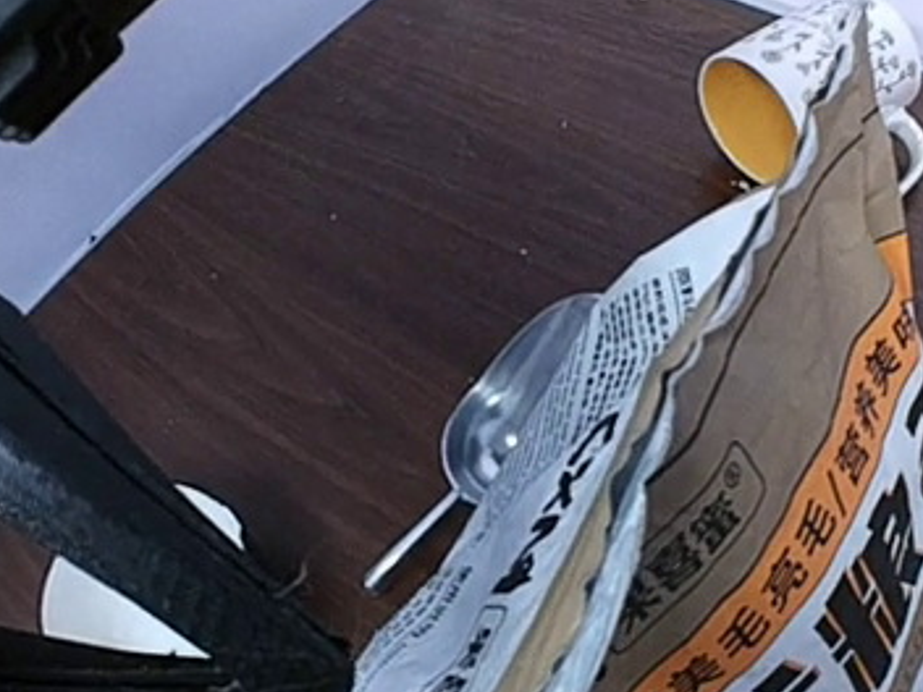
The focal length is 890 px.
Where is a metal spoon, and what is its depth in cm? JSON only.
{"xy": [481, 436], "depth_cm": 43.5}
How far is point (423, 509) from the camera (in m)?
0.448
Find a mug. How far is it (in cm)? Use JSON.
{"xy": [759, 85], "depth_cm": 47.8}
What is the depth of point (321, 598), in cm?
43.3
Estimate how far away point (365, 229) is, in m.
0.554
